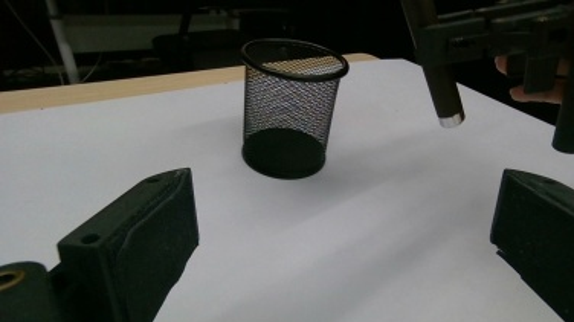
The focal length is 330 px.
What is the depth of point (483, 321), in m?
0.219
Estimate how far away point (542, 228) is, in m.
0.079
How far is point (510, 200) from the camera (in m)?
0.090
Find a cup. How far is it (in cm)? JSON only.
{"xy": [281, 128], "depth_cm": 27.2}
